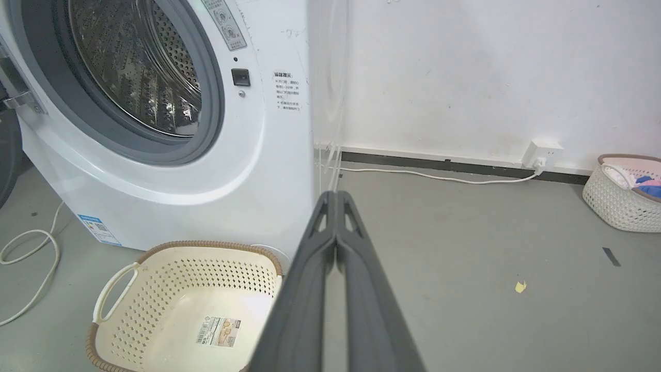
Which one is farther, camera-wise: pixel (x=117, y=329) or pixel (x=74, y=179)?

pixel (x=74, y=179)

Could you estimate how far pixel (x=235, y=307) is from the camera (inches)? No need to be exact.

22 in

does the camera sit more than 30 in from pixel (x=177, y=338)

no

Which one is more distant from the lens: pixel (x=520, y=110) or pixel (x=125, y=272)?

pixel (x=520, y=110)

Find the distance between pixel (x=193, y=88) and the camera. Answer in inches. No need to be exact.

25 in

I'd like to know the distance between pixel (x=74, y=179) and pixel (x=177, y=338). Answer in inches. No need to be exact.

16 in

